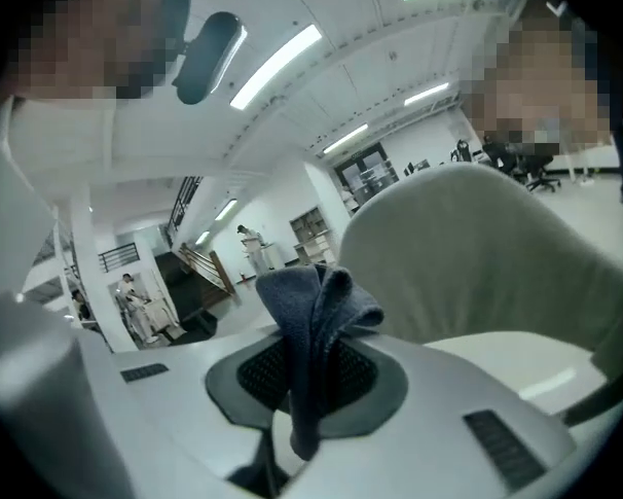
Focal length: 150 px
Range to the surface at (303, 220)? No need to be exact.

3.7 meters.

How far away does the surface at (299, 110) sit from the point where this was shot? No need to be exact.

2.2 meters.

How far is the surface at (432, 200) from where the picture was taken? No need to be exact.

0.2 meters.

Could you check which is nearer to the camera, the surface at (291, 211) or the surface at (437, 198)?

The surface at (437, 198).

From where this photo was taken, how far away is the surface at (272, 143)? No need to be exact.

2.9 meters.

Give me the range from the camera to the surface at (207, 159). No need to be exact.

2.3 meters.

